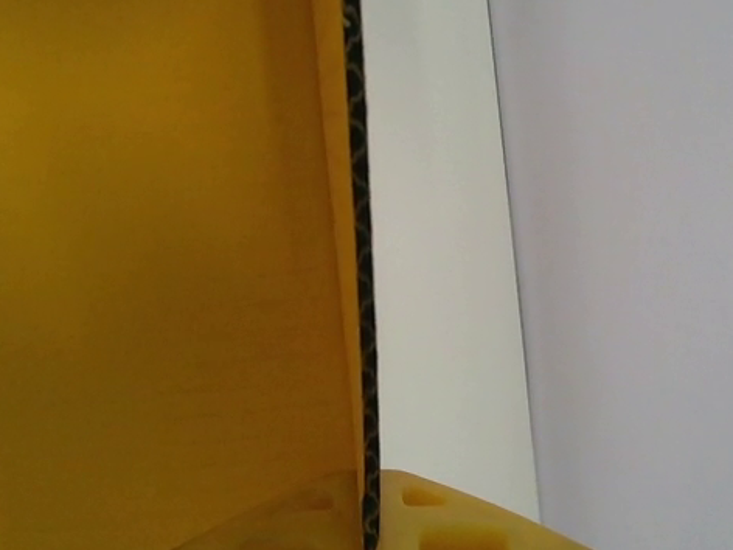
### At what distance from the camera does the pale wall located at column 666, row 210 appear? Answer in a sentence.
The pale wall located at column 666, row 210 sits 43.9 cm from the camera.

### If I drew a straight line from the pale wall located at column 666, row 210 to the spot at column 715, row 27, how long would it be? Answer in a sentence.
The pale wall located at column 666, row 210 and the spot at column 715, row 27 are 12.4 cm apart.

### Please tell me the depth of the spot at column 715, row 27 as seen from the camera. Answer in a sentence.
The spot at column 715, row 27 is at a depth of 39.1 cm.

